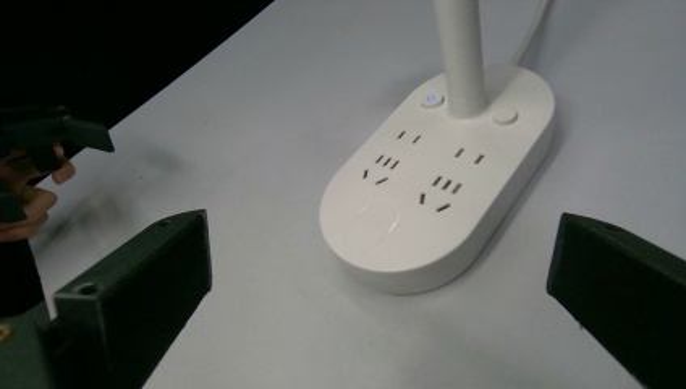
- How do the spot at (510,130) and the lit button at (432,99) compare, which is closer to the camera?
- the spot at (510,130)
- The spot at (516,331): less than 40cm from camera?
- yep
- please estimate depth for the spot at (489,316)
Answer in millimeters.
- 176mm
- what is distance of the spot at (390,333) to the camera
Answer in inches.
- 7.4in
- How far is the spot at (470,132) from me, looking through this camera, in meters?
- 0.217m
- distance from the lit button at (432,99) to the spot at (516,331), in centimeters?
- 15.4cm
